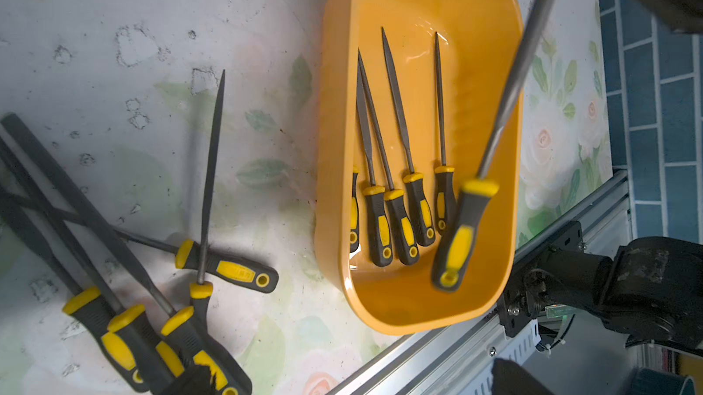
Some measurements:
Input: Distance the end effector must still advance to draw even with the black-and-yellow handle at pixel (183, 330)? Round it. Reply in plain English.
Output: Projected onto the approach axis, the distance from the fingertips to the black-and-yellow handle at pixel (183, 330) comes to 5 cm.
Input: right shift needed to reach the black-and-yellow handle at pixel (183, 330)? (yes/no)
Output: No.
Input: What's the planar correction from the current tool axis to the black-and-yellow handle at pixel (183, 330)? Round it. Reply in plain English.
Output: The alignment correction needed for the black-and-yellow handle at pixel (183, 330) in the gripper's own frame is 9 cm left and 4 cm down.
